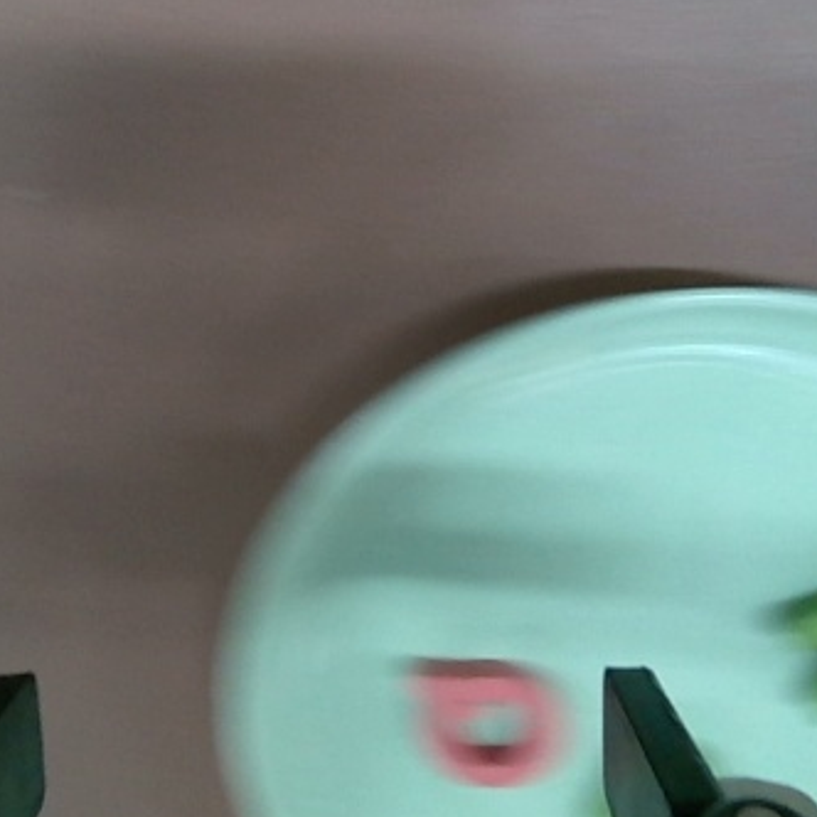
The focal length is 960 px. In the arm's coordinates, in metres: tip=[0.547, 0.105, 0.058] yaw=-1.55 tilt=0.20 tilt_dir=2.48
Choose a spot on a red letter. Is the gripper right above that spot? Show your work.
Red letter: at (486, 717)
Going straight down, the gripper lands at: (362, 545)
Gap right in the image ≈ 0.028 m
Gap up in the image ≈ -0.047 m
Image right, in the arm's axes = (cos(yaw), sin(yaw)) = (cos(-1.55), sin(-1.55)) = (0.021, -1.000)
Image up, in the arm's axes = (-sin(yaw), cos(yaw)) = (1.000, 0.021)
Move = gap right · image right + gap up · image up = 0.028 · (0.021, -1.000) + (-0.047) · (1.000, 0.021) = (-0.046, -0.029) m
Goal = tip + move = (0.547, 0.105) + (-0.046, -0.029) = (0.501, 0.076) m
Length of the move = √((-0.046)² + (-0.029)²) = 0.054 m
Lined up (within 0.02 m)? 0.054 ≥ 0.02, so no
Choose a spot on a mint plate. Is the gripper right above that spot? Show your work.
Mint plate: at (675, 409)
Going straight down, the gripper lands at: (362, 545)
Gap right in the image ≈ 0.067 m
Gap up in the image ≈ 0.032 m
Image right, in the arm's axes = (cos(yaw), sin(yaw)) = (cos(-1.55), sin(-1.55)) = (0.021, -1.000)
Image up, in the arm's axes = (-sin(yaw), cos(yaw)) = (1.000, 0.021)
Move = gap right · image right + gap up · image up = 0.067 · (0.021, -1.000) + 0.032 · (1.000, 0.021) = (0.033, -0.066) m
Goal = tip + move = (0.547, 0.105) + (0.033, -0.066) = (0.580, 0.039) m
Length of the move = √(0.033² + (-0.066)²) = 0.074 m
Lined up (within 0.02 m)? 0.074 ≥ 0.02, so no
